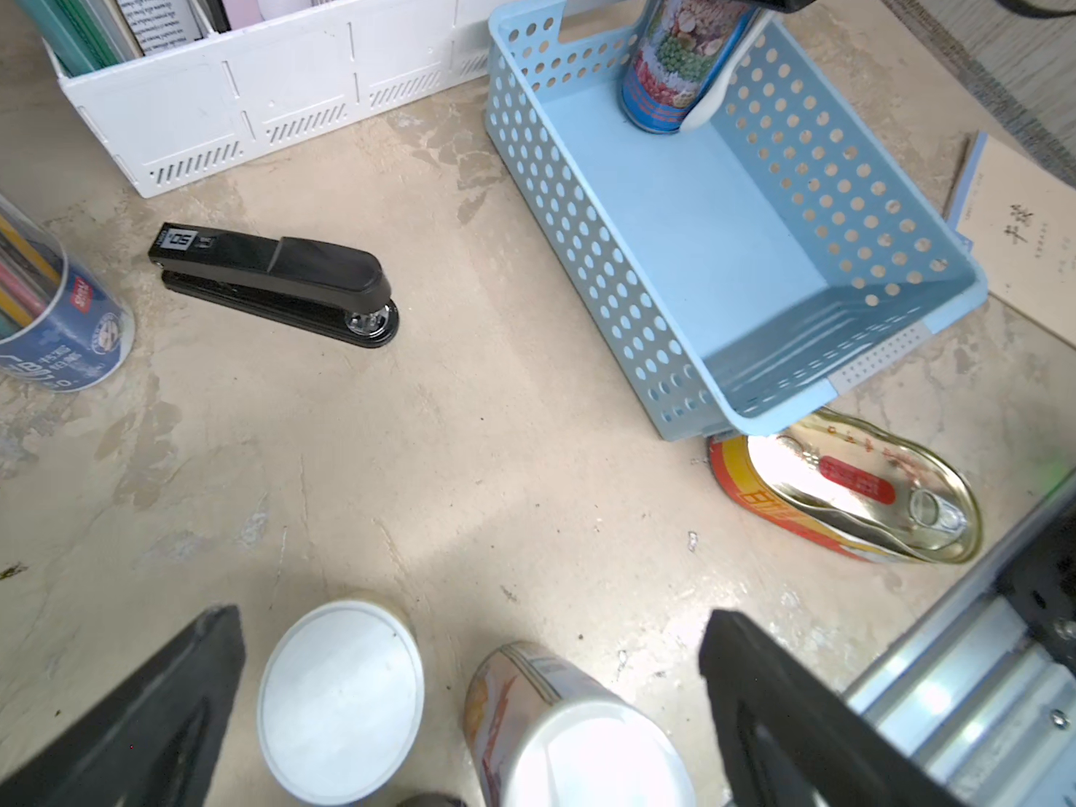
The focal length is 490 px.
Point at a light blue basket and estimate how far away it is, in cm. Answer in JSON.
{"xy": [765, 265], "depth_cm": 38.5}
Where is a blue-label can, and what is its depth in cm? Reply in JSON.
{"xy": [65, 353], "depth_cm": 25.6}
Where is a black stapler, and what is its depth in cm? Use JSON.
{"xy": [318, 286], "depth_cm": 27.3}
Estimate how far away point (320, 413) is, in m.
0.305
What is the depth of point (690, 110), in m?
0.383
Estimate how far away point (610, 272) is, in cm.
30.0
